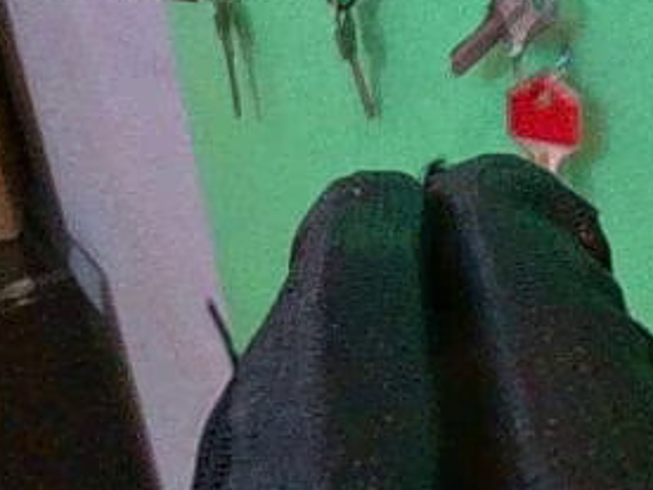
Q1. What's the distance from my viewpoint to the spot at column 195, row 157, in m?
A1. 0.492

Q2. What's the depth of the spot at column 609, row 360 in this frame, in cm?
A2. 6.8

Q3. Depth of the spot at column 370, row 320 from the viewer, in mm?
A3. 70

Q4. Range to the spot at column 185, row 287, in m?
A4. 0.618

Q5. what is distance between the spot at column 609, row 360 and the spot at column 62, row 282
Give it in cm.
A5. 79.9

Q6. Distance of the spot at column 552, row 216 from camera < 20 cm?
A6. yes

